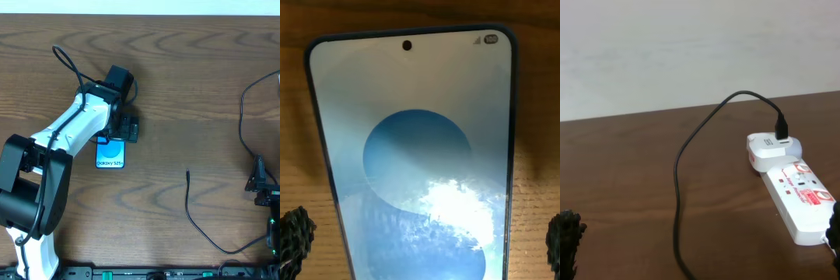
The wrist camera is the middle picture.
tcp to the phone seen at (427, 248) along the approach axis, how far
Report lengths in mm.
The phone seen at (427, 248): 11 millimeters.
